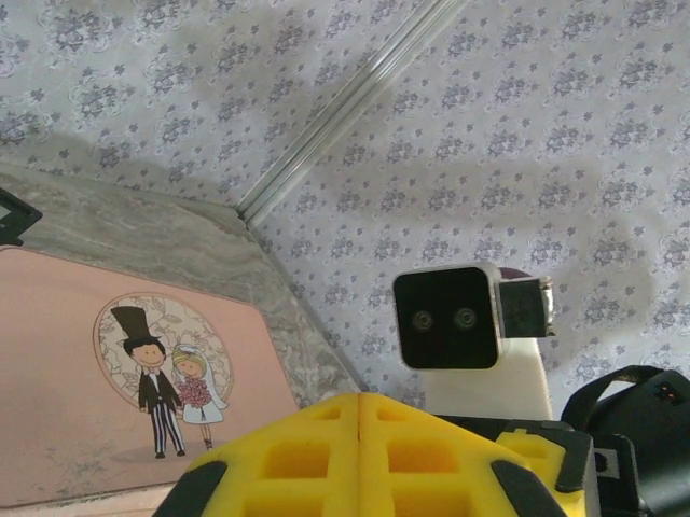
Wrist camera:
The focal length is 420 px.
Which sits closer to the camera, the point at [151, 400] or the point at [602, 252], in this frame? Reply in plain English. I'd say the point at [151, 400].
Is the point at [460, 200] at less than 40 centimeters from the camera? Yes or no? No.
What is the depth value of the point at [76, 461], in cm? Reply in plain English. About 23 centimeters from the camera.
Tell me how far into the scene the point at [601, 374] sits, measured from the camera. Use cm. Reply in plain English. It's about 62 centimeters away.
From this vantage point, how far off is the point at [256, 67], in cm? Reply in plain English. The point at [256, 67] sits about 60 centimeters away.
